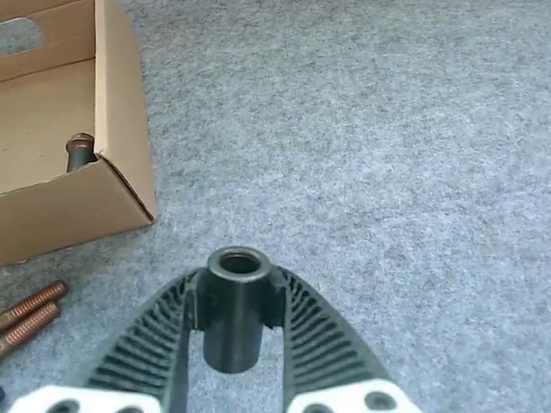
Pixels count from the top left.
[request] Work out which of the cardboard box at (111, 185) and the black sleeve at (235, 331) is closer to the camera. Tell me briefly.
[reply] Closer: the black sleeve
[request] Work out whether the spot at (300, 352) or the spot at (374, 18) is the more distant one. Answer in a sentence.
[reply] The more distant is the spot at (374, 18).
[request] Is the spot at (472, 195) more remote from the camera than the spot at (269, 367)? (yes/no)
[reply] Yes.
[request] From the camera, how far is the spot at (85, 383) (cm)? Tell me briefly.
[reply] Looks like 7.8 centimeters.
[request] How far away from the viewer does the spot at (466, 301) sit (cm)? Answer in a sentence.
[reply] It's about 19.2 centimeters away.
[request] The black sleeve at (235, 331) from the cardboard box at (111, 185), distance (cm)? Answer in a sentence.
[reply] I get 11.5 centimeters.
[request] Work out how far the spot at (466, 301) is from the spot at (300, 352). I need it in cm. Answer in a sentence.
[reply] They're about 13.5 centimeters apart.
